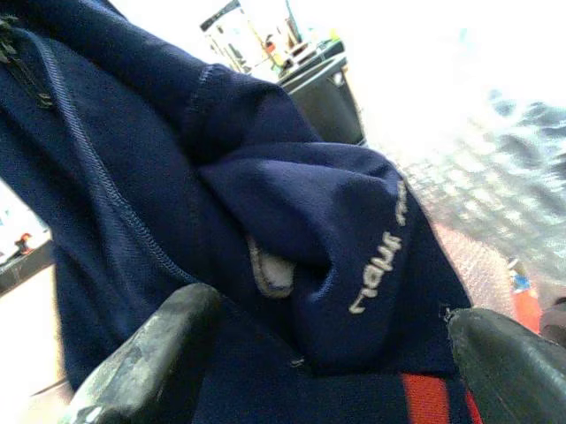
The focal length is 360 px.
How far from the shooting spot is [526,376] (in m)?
0.07

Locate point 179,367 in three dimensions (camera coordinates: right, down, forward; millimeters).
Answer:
(-19, 29, 65)

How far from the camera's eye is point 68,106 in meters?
0.10

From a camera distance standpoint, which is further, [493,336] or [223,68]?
[223,68]

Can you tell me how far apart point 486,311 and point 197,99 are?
4.19 inches

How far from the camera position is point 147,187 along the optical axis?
108 millimetres

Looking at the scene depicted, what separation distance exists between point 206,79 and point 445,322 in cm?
11.5

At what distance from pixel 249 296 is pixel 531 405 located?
8.7 cm

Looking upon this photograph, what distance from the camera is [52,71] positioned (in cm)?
10.3

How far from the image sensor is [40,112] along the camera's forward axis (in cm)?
10.3

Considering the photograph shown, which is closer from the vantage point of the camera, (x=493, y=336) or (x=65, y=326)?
(x=493, y=336)

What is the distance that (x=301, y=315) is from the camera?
0.414 ft

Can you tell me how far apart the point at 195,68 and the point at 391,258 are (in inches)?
3.90

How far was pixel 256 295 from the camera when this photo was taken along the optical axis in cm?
13.2

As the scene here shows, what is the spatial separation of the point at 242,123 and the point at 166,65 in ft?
0.10

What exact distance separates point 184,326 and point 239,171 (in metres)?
0.06

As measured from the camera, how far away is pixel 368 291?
0.13 metres

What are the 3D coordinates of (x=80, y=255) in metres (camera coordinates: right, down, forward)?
(-0.057, 0.013, 0.099)

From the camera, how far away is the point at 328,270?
123 millimetres

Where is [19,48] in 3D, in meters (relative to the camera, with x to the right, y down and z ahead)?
(-0.076, -0.046, 0.103)
